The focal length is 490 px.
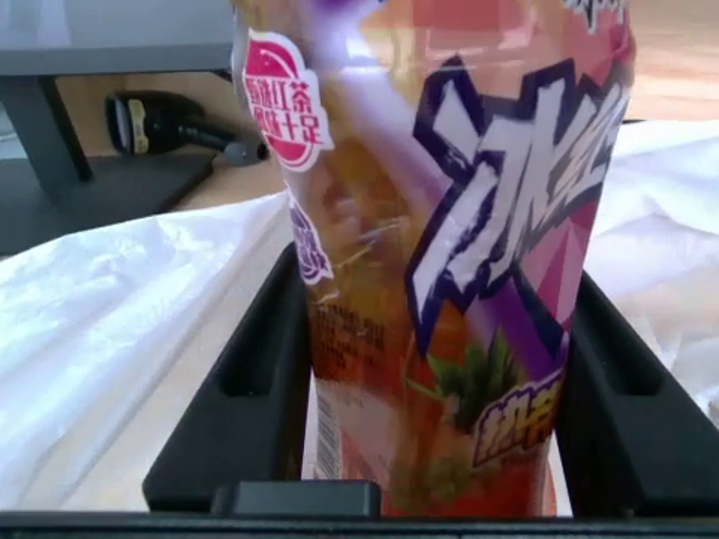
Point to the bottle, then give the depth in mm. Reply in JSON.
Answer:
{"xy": [451, 225], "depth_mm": 65}

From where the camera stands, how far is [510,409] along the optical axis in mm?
81

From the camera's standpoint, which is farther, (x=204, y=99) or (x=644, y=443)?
(x=204, y=99)

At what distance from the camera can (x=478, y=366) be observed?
0.248 ft

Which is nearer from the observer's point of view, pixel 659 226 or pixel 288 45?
pixel 288 45

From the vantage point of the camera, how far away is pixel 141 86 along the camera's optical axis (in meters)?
0.496

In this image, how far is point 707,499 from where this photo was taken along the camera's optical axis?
0.196 ft

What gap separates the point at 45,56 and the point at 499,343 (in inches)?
14.48

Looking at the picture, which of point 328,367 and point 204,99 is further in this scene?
point 204,99

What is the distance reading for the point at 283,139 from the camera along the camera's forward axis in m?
0.069

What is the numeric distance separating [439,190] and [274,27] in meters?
0.029

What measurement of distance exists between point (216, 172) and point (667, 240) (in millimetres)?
366

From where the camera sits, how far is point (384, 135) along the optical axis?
6.0 cm

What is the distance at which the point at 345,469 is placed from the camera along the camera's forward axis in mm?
98

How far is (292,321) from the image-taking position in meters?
0.097

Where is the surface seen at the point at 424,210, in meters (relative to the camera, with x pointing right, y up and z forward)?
(0.009, 0.008, 0.064)

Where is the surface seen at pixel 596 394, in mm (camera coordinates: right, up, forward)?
(38, -20, 77)

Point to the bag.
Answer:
(60, 330)
